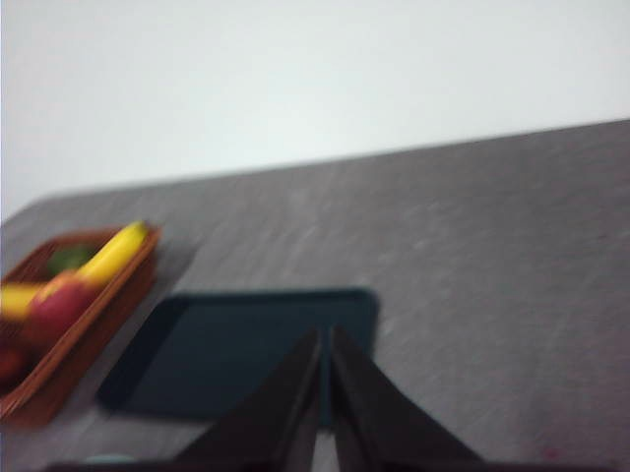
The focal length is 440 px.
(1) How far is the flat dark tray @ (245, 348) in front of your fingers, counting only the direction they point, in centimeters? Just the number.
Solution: 27.2
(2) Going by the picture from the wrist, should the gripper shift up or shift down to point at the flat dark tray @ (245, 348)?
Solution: down
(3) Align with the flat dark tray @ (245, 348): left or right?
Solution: left
